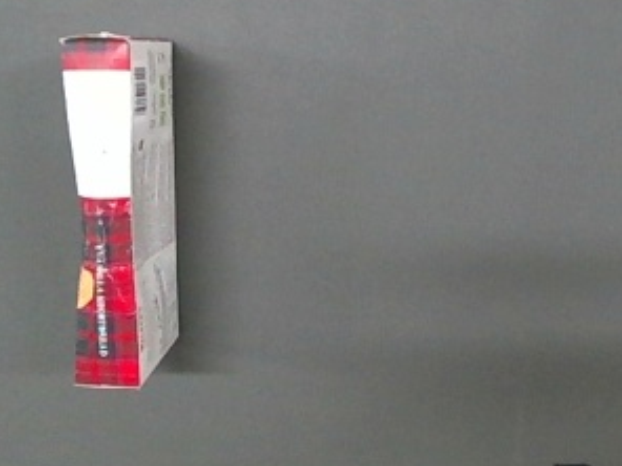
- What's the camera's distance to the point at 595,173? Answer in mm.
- 538 mm.
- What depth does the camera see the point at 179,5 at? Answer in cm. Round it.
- 53 cm.
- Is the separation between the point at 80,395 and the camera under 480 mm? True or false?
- False.
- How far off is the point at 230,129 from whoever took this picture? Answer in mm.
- 549 mm.
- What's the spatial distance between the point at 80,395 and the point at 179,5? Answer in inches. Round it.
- 11 in.
